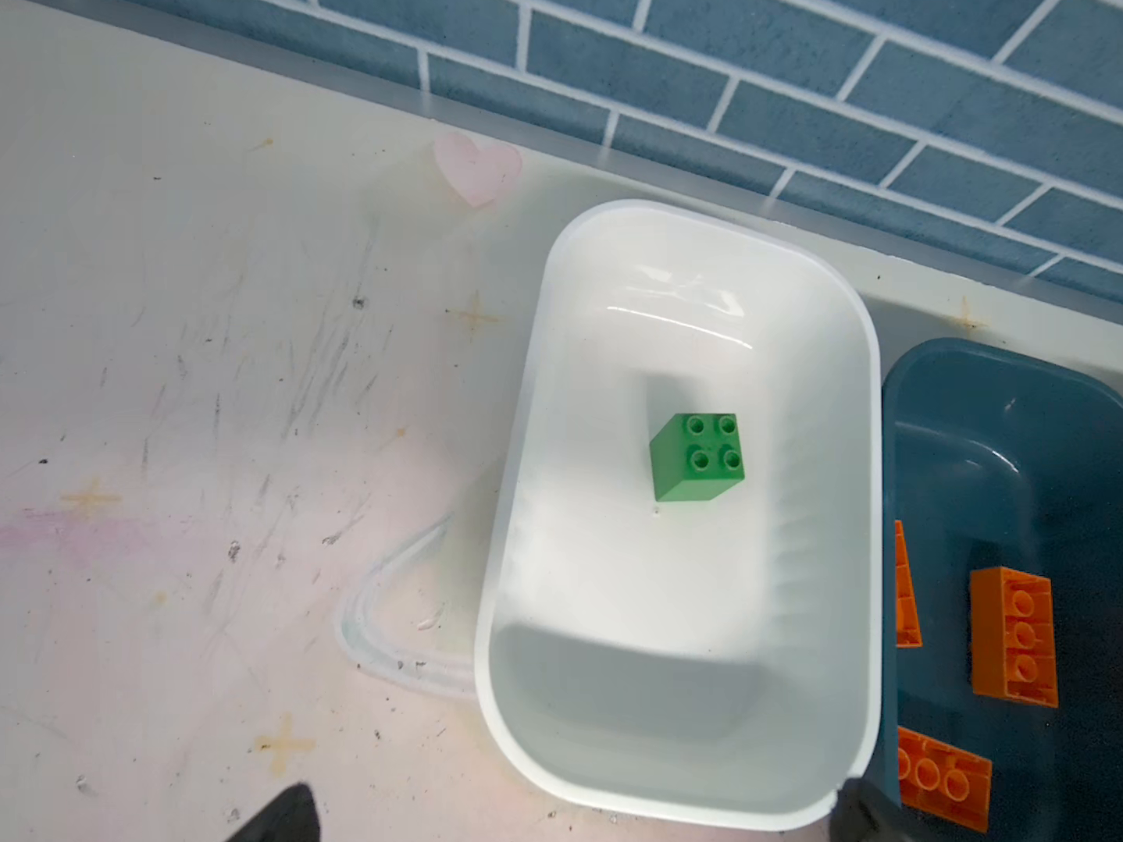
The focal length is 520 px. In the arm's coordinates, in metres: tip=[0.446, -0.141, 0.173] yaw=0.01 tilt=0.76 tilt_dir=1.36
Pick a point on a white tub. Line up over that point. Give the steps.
White tub: pixel (547, 314)
Going straight down, the gripper lands at: (510, 733)
Offset right in the picture ≈ 0.012 m
Offset up in the picture ≈ 0.157 m
Picture right, in the arm's axes = (cos(yaw), sin(yaw)) = (cos(0.01), sin(0.01)) = (1.000, 0.010)
Picture up, in the arm's axes = (-sin(yaw), cos(yaw)) = (-0.010, 1.000)
Move = offset right · picture right + offset up · picture up = 0.012 · (1.000, 0.010) + 0.157 · (-0.010, 1.000) = (0.010, 0.157) m
Target = tip + move = (0.446, -0.141) + (0.010, 0.157) = (0.456, 0.016) m
Distance to move = √(0.010² + 0.157²) = 0.157 m
Lined up before the move (within 0.02 m)? 0.157 ≥ 0.02, so no
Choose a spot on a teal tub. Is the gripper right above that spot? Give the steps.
Teal tub: pixel (1059, 444)
Going straight down, the gripper lands at: (510, 733)
Offset right in the picture ≈ 0.310 m
Offset up in the picture ≈ 0.130 m
Picture right, in the arm's axes = (cos(yaw), sin(yaw)) = (cos(0.01), sin(0.01)) = (1.000, 0.010)
Picture up, in the arm's axes = (-sin(yaw), cos(yaw)) = (-0.010, 1.000)
Move = offset right · picture right + offset up · picture up = 0.310 · (1.000, 0.010) + 0.130 · (-0.010, 1.000) = (0.309, 0.133) m
Target = tip + move = (0.446, -0.141) + (0.309, 0.133) = (0.755, -0.008) m
Distance to move = √(0.309² + 0.133²) = 0.336 m
Lined up (within 0.02 m)? 0.336 ≥ 0.02, so no
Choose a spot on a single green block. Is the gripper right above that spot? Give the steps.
Single green block: pixel (698, 458)
Going straight down, the gripper lands at: (510, 733)
Offset right in the picture ≈ 0.088 m
Offset up in the picture ≈ 0.108 m
Picture right, in the arm's axes = (cos(yaw), sin(yaw)) = (cos(0.01), sin(0.01)) = (1.000, 0.010)
Picture up, in the arm's axes = (-sin(yaw), cos(yaw)) = (-0.010, 1.000)
Move = offset right · picture right + offset up · picture up = 0.088 · (1.000, 0.010) + 0.108 · (-0.010, 1.000) = (0.087, 0.109) m
Target = tip + move = (0.446, -0.141) + (0.087, 0.109) = (0.533, -0.032) m
Distance to move = √(0.087² + 0.109²) = 0.139 m
Lined up (within 0.02 m)? 0.139 ≥ 0.02, so no
